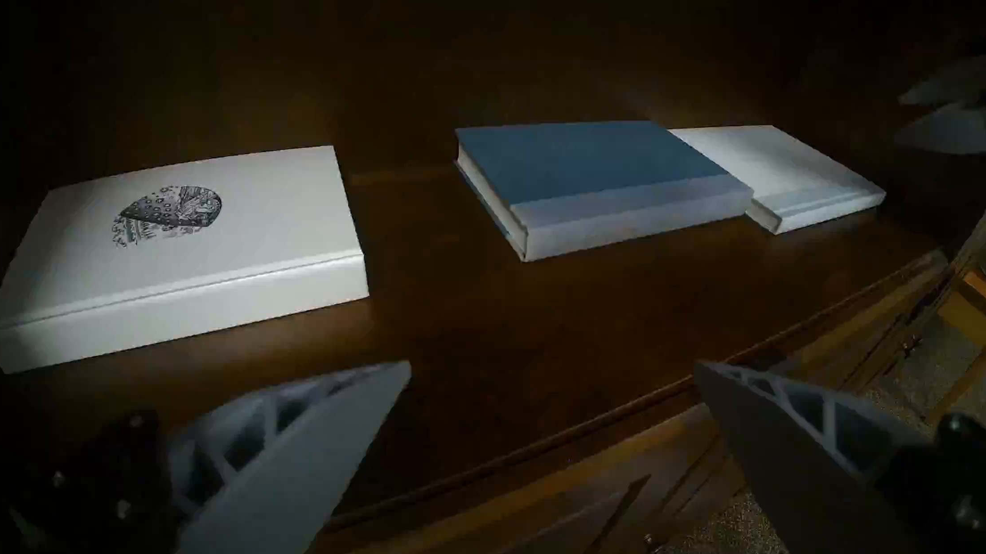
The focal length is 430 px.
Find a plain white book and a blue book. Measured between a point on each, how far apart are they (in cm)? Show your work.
Plain white book: pixel (778, 170), depth ≈ 48.0 cm
Blue book: pixel (593, 177), depth ≈ 36.4 cm
Offset in the image plane ≈ 22.8 cm
Depth offset = 48.0 − 36.4 = 11.6 cm
Distance = √(offset in the image plane² + depth offset²) = √(22.8² + 11.6²) = 25.6 cm
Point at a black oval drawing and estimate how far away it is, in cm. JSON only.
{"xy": [176, 210], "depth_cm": 25.0}
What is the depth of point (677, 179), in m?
0.39
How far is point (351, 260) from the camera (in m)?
0.24
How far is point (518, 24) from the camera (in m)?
0.36
